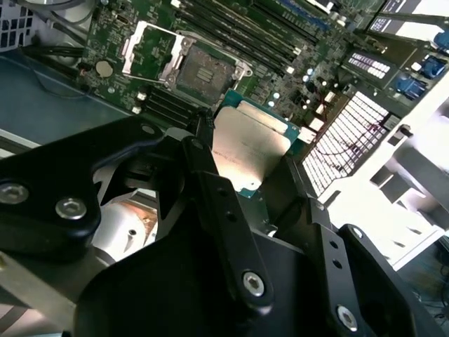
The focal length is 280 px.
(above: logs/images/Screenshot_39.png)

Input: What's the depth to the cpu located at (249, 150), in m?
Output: 0.157
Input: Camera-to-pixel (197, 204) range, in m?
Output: 0.087
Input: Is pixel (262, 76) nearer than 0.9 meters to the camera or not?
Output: Yes.
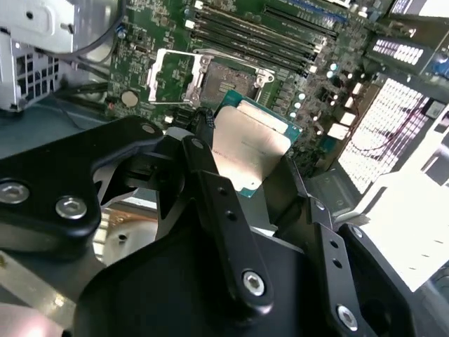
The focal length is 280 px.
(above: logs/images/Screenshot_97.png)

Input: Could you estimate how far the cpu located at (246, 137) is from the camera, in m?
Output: 0.149
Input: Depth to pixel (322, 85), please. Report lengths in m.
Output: 0.348
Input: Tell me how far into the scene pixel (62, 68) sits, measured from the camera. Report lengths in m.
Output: 0.349
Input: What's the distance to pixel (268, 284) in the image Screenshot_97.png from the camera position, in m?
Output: 0.066
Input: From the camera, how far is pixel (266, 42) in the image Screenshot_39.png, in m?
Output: 0.328
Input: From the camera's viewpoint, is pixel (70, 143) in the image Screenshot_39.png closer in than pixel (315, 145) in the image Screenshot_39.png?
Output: Yes.
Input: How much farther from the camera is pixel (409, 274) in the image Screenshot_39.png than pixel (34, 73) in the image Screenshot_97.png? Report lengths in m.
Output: 1.485
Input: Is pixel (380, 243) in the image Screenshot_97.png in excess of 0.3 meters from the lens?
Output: Yes.
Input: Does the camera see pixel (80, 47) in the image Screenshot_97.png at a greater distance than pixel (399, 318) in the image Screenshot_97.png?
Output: Yes.
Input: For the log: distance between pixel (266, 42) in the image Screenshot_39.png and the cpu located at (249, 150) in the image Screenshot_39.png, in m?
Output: 0.222
